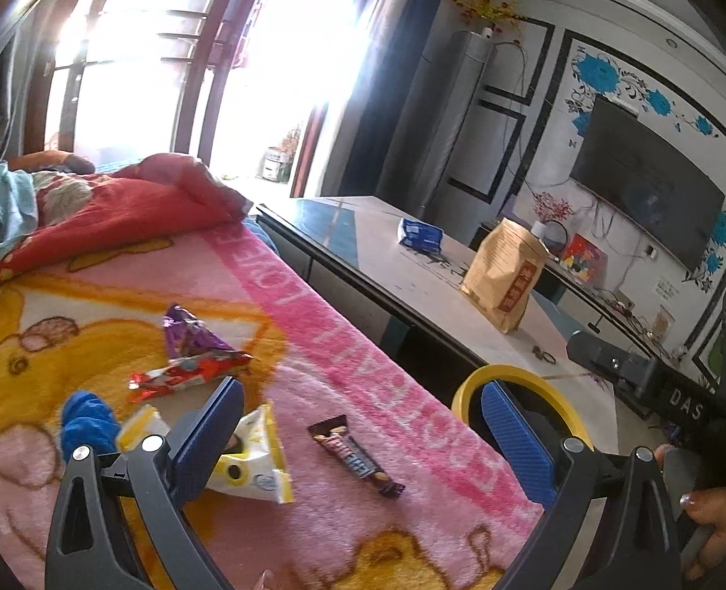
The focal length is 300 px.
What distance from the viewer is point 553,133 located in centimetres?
160.6

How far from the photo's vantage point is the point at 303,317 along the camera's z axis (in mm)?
311

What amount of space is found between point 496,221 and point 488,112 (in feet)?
2.987

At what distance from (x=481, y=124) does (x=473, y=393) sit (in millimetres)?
2288

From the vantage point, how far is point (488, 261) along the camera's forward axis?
724 mm

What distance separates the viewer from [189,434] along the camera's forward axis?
0.225 feet

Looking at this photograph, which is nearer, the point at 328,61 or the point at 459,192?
the point at 328,61

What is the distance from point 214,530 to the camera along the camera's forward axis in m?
0.117

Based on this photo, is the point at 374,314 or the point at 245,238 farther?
the point at 374,314

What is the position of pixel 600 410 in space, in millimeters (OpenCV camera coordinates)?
(621, 298, 538)

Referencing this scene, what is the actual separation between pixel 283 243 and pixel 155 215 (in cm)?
56.7

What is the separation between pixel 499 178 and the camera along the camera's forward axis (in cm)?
199.9

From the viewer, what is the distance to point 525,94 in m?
1.628

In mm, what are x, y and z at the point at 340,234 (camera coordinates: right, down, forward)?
(-68, -187, 902)

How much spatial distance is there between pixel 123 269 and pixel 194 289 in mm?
109

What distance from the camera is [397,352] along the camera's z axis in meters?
0.719

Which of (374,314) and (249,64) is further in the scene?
(249,64)

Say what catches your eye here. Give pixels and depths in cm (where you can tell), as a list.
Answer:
- brown chocolate-bar wrapper (356,454): 18.4 cm
- red quilt (115,210)
- crumpled blue cloth (85,424)
- pink blanket (365,351): 29.8 cm
